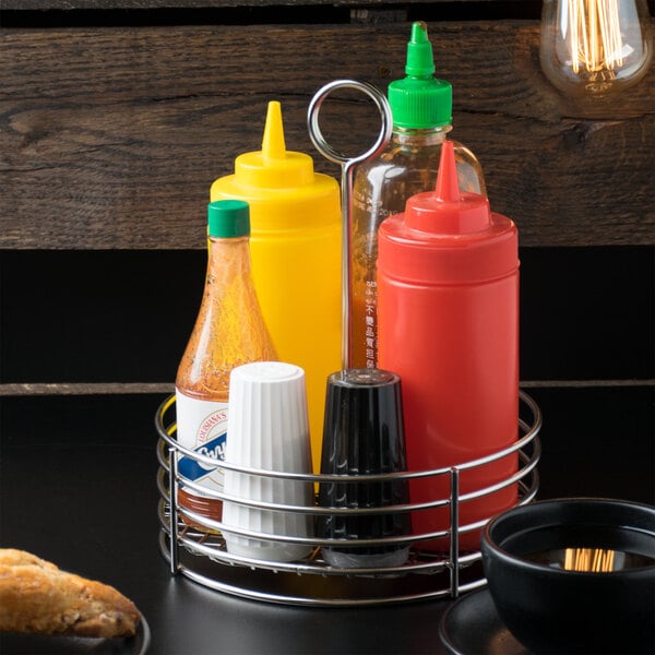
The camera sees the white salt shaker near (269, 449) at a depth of 903 millimeters.
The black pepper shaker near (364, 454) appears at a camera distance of 897 millimeters.
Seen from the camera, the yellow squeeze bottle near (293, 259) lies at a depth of 955 millimeters.
